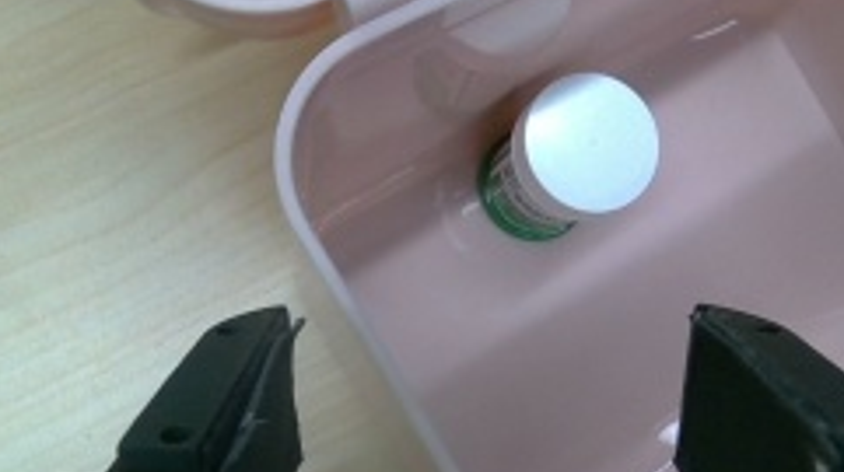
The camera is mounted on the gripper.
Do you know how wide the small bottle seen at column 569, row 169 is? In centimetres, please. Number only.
3.7

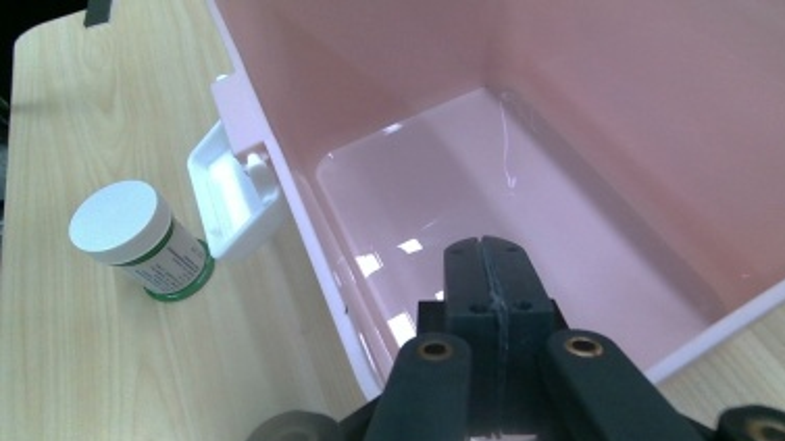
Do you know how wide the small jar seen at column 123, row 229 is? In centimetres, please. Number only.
3.4

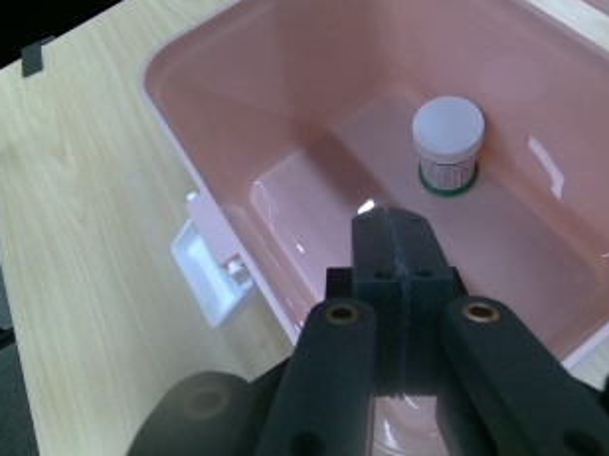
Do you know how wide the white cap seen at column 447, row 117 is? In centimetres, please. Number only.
3.8

